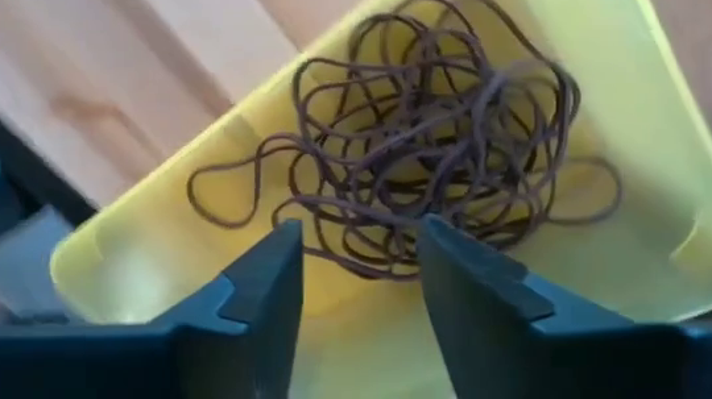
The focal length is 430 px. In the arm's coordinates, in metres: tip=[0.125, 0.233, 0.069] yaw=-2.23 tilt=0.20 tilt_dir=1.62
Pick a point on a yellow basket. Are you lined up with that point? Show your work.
Yellow basket: at (635, 97)
Spot straight below the gripper: (380, 130)
Error right in the image ≈ 0.087 m
Error up in the image ≈ 0.020 m
Image right, in the arm's axes = (cos(yaw), sin(yaw)) = (cos(-2.23), sin(-2.23)) = (-0.612, -0.790)
Image up, in the arm's axes = (-sin(yaw), cos(yaw)) = (0.790, -0.612)
Move = error right * image right + error up * image up = 0.087 * (-0.612, -0.790) + 0.020 * (0.790, -0.612) = (-0.037, -0.081) m
Target = tip + move = (0.125, 0.233) + (-0.037, -0.081) = (0.088, 0.152) m
Length of the move = sqrt((-0.037)^2 + (-0.081)^2) = 0.089 m
Lined up (within 0.02 m)? 0.089 >= 0.02, so no
